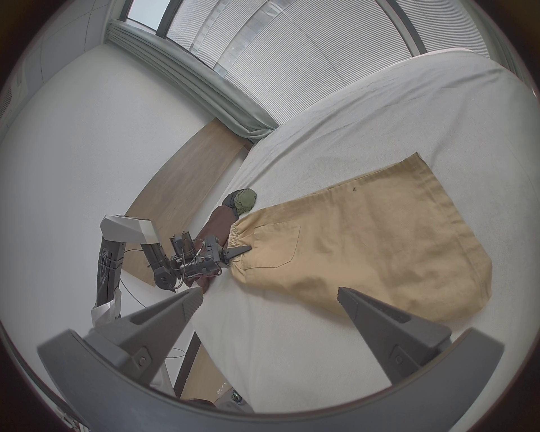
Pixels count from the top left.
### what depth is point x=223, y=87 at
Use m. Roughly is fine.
0.93

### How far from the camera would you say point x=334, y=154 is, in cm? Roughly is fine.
37

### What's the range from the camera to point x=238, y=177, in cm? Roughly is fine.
101

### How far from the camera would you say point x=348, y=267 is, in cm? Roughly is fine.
19

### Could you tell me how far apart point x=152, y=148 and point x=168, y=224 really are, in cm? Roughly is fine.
60

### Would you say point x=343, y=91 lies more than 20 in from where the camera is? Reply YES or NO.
YES

